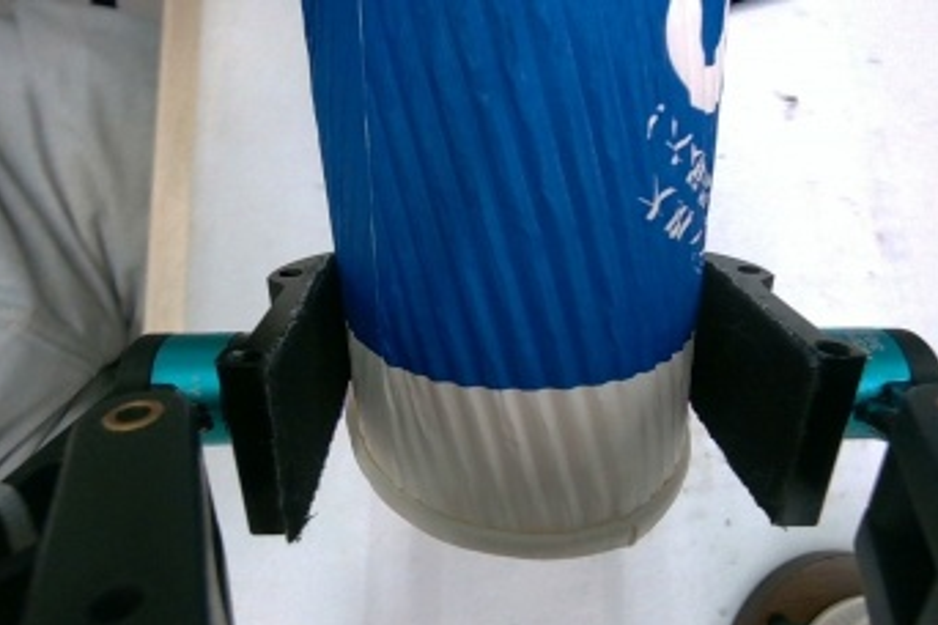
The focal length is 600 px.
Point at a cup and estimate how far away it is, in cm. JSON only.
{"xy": [516, 206], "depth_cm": 7.3}
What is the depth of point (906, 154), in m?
0.284
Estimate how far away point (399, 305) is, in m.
0.082
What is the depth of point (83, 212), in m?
0.302
